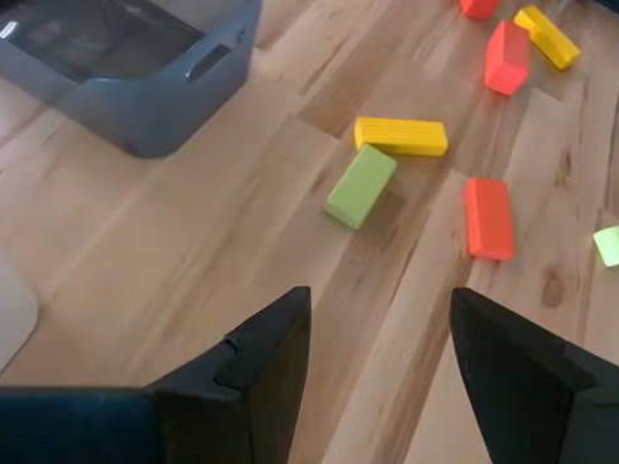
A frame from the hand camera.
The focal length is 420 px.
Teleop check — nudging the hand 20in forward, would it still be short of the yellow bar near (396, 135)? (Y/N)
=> N
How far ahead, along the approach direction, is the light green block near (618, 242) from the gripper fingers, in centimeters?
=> 21.1
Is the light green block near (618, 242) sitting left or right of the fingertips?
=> right
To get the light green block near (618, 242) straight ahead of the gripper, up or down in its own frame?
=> down
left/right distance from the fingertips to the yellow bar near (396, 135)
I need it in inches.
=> right 1.0
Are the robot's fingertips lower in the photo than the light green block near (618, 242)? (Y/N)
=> Y
